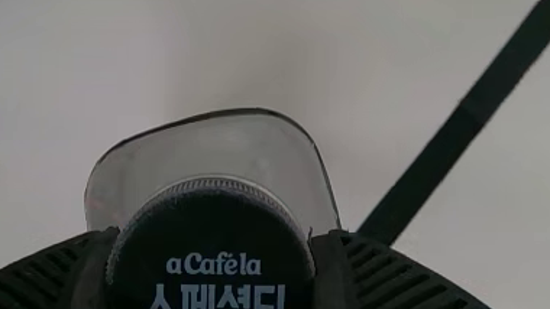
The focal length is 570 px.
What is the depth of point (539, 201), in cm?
30.6
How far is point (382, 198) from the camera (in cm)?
29.9
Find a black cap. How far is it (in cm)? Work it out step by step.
Pixel: (209, 267)
Endpoints: (109, 282), (310, 282)
Size in the image = 310 − 109 = 201 px
Actual size ≈ 3.7 cm
Depth = focal length × actual size / size in the image = 570 × 3.7 / 201 = 10.5 cm
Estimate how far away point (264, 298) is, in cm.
10.3
